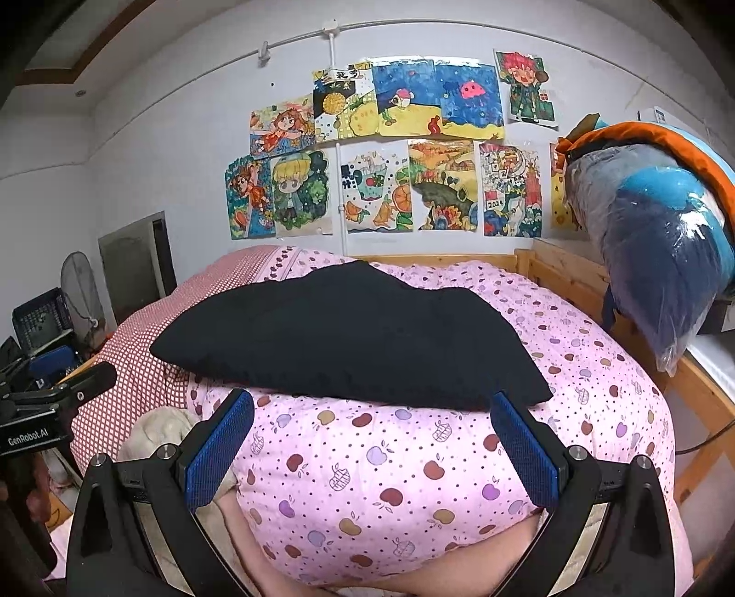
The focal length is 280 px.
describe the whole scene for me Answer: A dark piece of fabric lies across a bed with pink, fruit-patterned bedding, and gripper jaws with blue pads reach in from the bottom. Colorful drawings are taped to the white wall behind the bed. A fan stands off to the left, and a bundle wrapped in clear plastic sits on the right.
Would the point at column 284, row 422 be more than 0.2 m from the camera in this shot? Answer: Yes.
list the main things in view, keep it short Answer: Black cloth, bed, drawings, fan, plastic-wrapped bundle, gripper
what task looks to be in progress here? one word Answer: Folding
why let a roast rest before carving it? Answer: Resting lets the juices settle back into the meat so fewer run out when you cut it.
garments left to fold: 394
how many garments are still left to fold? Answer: 394 garments
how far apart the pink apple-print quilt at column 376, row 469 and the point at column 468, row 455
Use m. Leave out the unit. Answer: 0.089
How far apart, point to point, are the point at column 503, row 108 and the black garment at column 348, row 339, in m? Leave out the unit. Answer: 1.104
